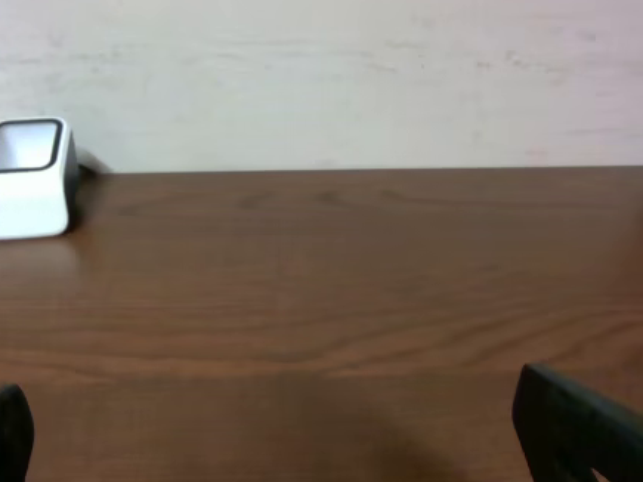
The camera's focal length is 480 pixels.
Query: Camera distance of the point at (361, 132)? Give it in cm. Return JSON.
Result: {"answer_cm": 60.6}
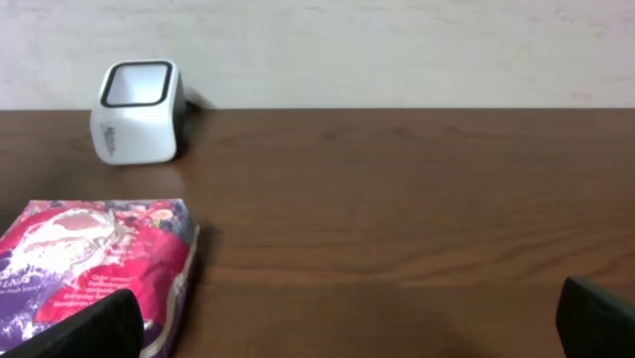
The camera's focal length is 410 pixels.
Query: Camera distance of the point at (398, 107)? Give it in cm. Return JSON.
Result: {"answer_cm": 60.8}
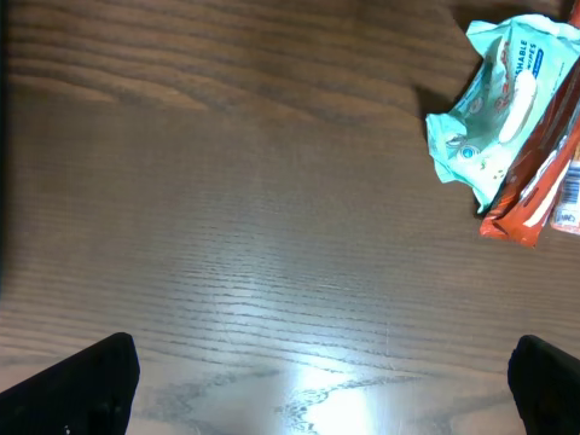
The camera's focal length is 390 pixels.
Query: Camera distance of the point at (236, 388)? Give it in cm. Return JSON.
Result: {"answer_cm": 29.5}
